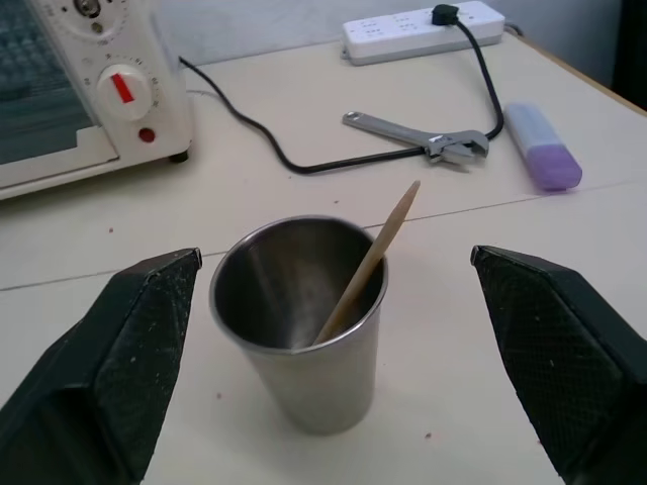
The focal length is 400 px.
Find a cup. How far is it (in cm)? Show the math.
Position in the image: (301, 324)
Edges: (256, 230), (374, 388)
Span in the image = √((374 - 256)² + (388 - 230)²) = 197 px
Real span ≈ 9.0 cm
Distance from the camera = focal length · real span / span in the image = 400 · 9.0 / 197 = 18.3 cm
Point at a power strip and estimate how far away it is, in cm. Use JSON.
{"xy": [424, 29], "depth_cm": 50.3}
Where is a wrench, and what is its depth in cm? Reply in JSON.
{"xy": [418, 135], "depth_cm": 35.7}
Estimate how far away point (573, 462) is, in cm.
6.6
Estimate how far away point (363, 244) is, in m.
0.168
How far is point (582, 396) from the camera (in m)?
0.063
